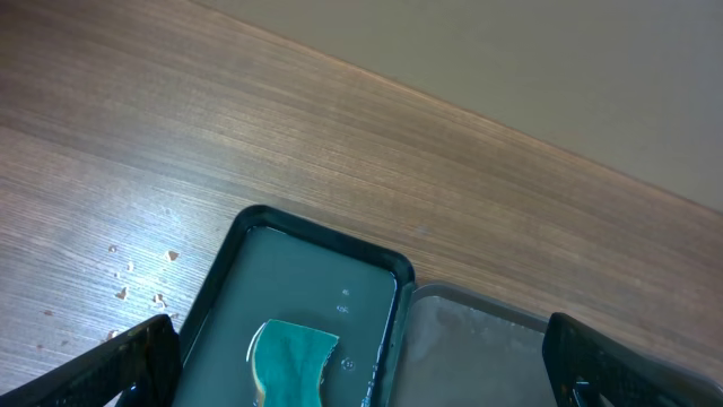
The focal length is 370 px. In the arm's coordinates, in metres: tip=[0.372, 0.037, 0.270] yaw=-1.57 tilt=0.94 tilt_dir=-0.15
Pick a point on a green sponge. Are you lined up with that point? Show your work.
Green sponge: at (292, 346)
Going straight down, the gripper lands at: (300, 373)
Gap right in the picture ≈ -0.009 m
Gap up in the picture ≈ 0.022 m
Picture right, in the arm's axes = (cos(yaw), sin(yaw)) = (cos(-1.57), sin(-1.57)) = (0.001, -1.000)
Picture up, in the arm's axes = (-sin(yaw), cos(yaw)) = (1.000, 0.001)
Move = gap right * picture right + gap up * picture up = -0.009 * (0.001, -1.000) + 0.022 * (1.000, 0.001) = (0.022, 0.009) m
Target = tip + move = (0.372, 0.037) + (0.022, 0.009) = (0.394, 0.046) m
Length of the move = sqrt(0.022^2 + 0.009^2) = 0.024 m
Lined up (within 0.02 m)? 0.024 >= 0.02, so no
